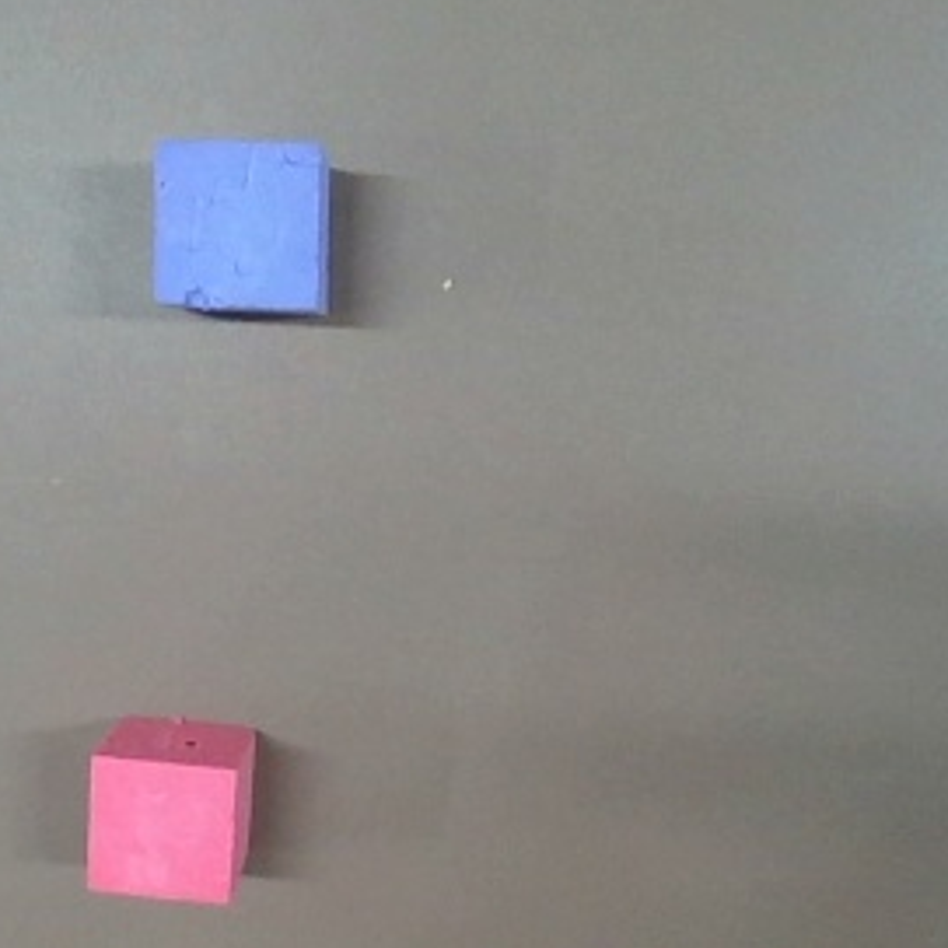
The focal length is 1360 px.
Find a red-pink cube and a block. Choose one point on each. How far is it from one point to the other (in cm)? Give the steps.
Red-pink cube: pixel (169, 781), depth ≈ 55.2 cm
Block: pixel (239, 218), depth ≈ 49.8 cm
Offset across the image ≈ 21.4 cm
Depth offset = 55.2 − 49.8 = 5.4 cm
Distance = √(offset across the image² + depth offset²) = √(21.4² + 5.4²) = 22.1 cm
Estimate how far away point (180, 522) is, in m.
0.583
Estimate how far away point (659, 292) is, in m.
0.552
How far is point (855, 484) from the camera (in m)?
0.566
